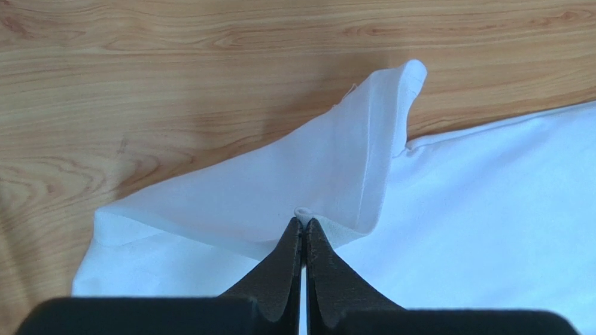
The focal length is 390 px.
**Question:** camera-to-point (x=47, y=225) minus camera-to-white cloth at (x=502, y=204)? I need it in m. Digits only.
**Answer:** -0.070

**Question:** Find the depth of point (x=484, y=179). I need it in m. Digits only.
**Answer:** 0.270

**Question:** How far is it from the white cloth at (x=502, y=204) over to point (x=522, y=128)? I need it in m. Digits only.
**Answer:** 0.056

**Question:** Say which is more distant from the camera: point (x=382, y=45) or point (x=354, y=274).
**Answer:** point (x=382, y=45)

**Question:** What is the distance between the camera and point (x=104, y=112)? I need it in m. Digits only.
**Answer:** 0.205

